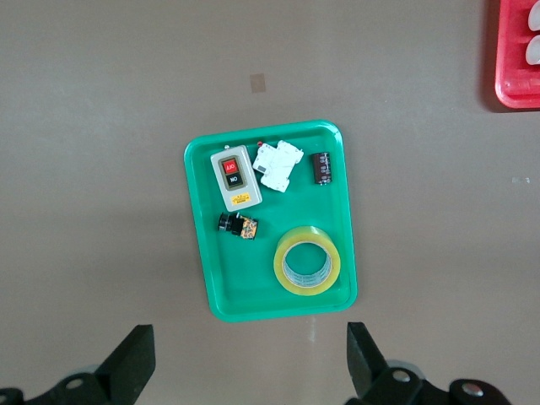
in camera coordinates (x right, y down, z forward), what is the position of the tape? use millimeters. (16, 103, 541)
